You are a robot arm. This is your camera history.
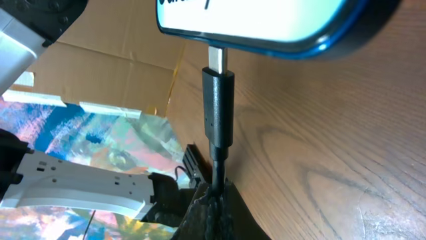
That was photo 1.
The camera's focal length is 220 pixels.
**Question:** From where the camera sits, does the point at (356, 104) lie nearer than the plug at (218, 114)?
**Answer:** No.

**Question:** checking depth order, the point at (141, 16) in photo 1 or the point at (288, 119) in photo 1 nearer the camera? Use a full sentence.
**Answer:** Of the point at (141, 16) in photo 1 and the point at (288, 119) in photo 1, the lower depth value goes to the point at (288, 119) in photo 1.

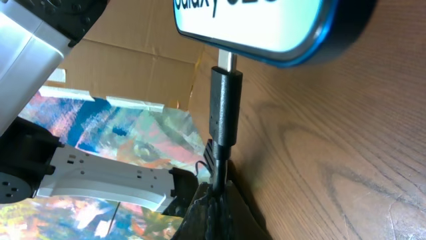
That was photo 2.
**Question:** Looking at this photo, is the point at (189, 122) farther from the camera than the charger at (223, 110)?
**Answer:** Yes.

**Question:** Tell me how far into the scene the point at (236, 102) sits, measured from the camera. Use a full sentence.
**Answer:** The estimated depth of the point at (236, 102) from the camera is 7.9 centimetres.

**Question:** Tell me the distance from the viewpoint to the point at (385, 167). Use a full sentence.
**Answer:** The point at (385, 167) sits 22.4 centimetres from the camera.

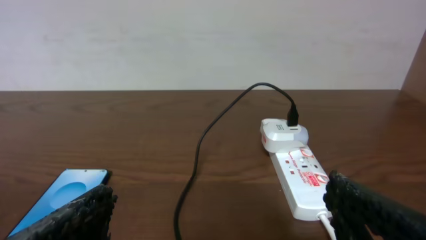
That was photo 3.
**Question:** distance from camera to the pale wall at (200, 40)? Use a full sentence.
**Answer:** The distance from the camera to the pale wall at (200, 40) comes out to 55.2 centimetres.

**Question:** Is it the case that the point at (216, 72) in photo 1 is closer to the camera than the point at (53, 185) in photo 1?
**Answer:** Yes.

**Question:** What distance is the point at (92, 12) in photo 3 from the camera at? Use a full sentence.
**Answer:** The distance from the camera to the point at (92, 12) in photo 3 comes out to 51.4 centimetres.

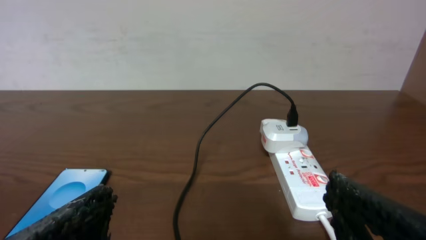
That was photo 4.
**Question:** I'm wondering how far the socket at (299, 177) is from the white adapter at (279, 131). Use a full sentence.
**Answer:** From the white adapter at (279, 131) to the socket at (299, 177) it is 7.4 centimetres.

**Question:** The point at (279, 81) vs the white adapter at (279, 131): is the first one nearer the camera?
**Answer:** No.

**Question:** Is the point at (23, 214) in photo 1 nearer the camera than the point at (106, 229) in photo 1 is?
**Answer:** Yes.

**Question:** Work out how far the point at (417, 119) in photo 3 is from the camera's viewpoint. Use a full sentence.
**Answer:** Looking through the camera, the point at (417, 119) in photo 3 is about 47.7 centimetres away.

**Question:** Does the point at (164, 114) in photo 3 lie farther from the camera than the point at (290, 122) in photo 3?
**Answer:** Yes.

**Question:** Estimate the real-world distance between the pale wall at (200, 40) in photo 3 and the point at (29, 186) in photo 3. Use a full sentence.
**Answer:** Going straight from the pale wall at (200, 40) in photo 3 to the point at (29, 186) in photo 3 covers 45.1 centimetres.

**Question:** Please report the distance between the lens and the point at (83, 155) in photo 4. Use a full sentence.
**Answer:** From the lens, the point at (83, 155) in photo 4 is about 37.1 centimetres away.

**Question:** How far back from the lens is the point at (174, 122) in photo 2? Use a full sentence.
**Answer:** The point at (174, 122) in photo 2 lies at roughly 101.3 centimetres from the camera.

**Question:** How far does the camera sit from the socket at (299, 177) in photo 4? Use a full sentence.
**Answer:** The z-distance from the camera to the socket at (299, 177) in photo 4 is 29.5 centimetres.

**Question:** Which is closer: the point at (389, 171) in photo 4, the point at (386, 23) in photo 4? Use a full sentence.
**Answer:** When the point at (389, 171) in photo 4 and the point at (386, 23) in photo 4 are compared by distance to the camera, the closer is the point at (389, 171) in photo 4.

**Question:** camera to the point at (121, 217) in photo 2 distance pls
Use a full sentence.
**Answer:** The camera is separated from the point at (121, 217) in photo 2 by 120.1 centimetres.

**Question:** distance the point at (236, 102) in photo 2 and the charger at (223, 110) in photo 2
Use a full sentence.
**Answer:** The actual distance between the point at (236, 102) in photo 2 and the charger at (223, 110) in photo 2 is close to 0.5 centimetres.

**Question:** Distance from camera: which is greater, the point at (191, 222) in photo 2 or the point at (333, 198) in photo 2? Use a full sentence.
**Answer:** Comparing how far the point at (191, 222) in photo 2 and the point at (333, 198) in photo 2 are from the camera, the farther is the point at (333, 198) in photo 2.

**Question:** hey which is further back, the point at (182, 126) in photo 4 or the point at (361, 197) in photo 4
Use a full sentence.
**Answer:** Between the point at (182, 126) in photo 4 and the point at (361, 197) in photo 4, the greater distance from the camera belongs to the point at (182, 126) in photo 4.

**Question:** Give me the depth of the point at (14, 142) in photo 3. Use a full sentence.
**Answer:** The point at (14, 142) in photo 3 is at a depth of 40.5 centimetres.

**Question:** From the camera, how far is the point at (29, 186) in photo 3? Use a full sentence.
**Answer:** The camera is separated from the point at (29, 186) in photo 3 by 31.3 centimetres.

